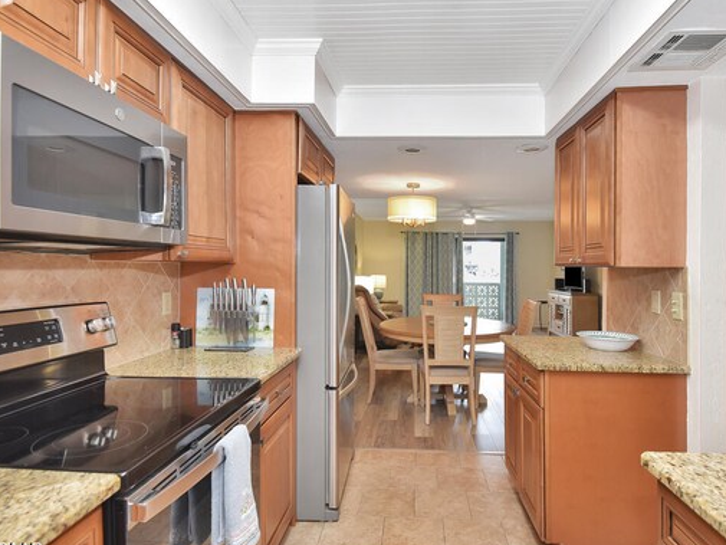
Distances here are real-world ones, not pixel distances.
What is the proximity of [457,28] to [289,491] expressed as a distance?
2.31 meters

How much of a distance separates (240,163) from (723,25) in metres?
2.05

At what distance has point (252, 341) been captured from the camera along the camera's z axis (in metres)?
2.34

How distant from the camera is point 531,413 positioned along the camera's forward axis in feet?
7.04

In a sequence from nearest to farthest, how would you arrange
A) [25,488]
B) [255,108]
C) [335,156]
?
1. [25,488]
2. [255,108]
3. [335,156]

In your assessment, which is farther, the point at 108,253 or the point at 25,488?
the point at 108,253

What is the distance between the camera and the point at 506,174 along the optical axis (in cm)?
410

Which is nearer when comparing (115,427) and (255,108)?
(115,427)

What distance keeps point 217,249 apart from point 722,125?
226 cm

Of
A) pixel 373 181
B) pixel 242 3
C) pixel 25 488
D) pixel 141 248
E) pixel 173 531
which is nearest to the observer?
pixel 25 488

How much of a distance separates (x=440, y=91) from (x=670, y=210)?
1.45m

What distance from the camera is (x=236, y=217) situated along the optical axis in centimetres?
235

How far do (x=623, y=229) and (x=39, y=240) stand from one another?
2108 millimetres

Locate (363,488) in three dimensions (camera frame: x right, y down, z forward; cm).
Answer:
(0, 127, 270)

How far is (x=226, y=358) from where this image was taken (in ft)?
6.78

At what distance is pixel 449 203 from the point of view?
20.4 ft

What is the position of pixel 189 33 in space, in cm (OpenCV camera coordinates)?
(-63, -88, 170)

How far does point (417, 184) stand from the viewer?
15.2 ft

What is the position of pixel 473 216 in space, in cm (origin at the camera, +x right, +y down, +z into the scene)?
(177, -89, 715)

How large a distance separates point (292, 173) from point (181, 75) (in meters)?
0.67

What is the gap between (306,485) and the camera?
234 cm

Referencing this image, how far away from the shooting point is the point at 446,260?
8701mm

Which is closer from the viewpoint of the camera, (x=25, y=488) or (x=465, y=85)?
(x=25, y=488)
